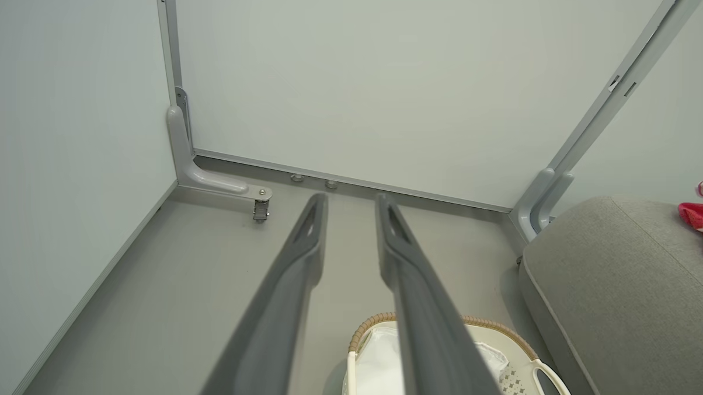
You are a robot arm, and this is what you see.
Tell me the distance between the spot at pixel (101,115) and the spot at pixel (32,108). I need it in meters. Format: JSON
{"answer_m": 0.116}

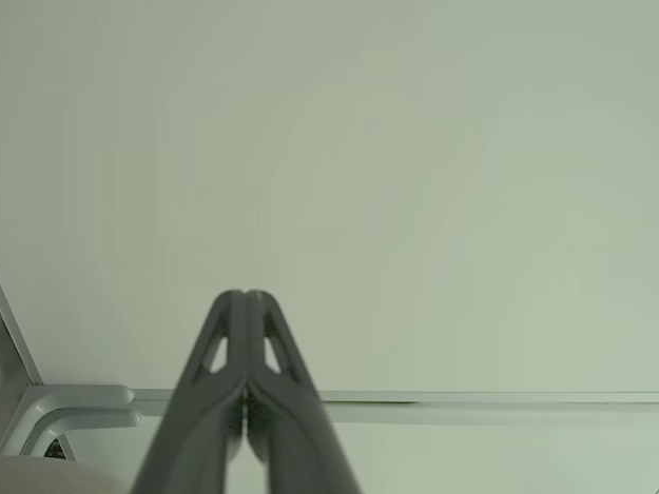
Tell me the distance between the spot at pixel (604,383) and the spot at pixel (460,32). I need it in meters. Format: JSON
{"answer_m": 0.589}

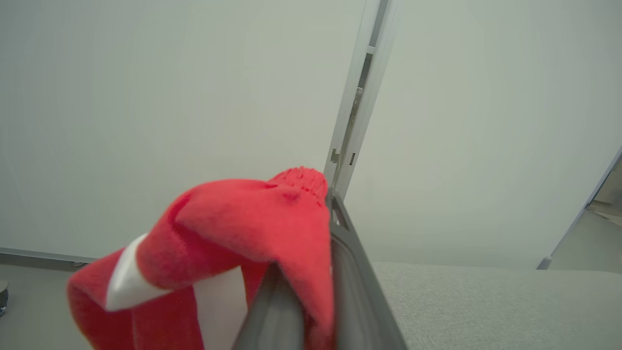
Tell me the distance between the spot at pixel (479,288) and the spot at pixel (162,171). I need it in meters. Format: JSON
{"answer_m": 0.758}

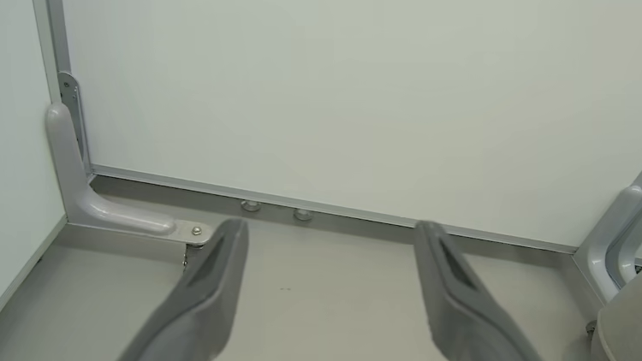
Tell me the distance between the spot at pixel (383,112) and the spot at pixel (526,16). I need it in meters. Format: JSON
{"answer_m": 0.241}

